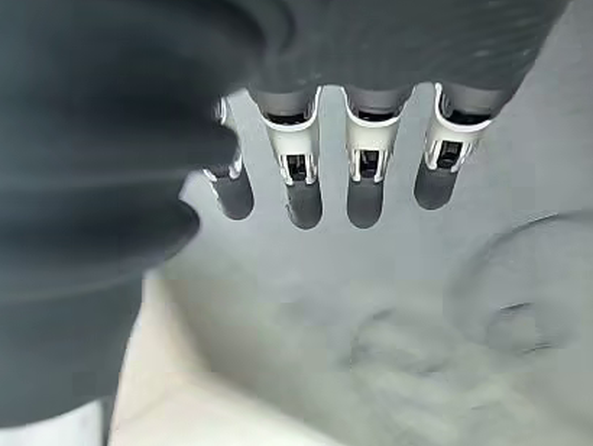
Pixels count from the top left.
- distance camera to point [110, 48]: 0.051 m.
- which nearer point [514, 188] vs point [10, 416]: Point [10, 416].
- camera-to-point [342, 54] distance: 0.077 m.
- farther from lens, point [528, 20] or point [518, 374]: Point [518, 374].
- point [505, 329] distance from viewpoint: 0.549 m.
- real distance point [514, 188] to point [342, 54]: 0.469 m.
- point [10, 416] to point [528, 20] straight line: 0.098 m.
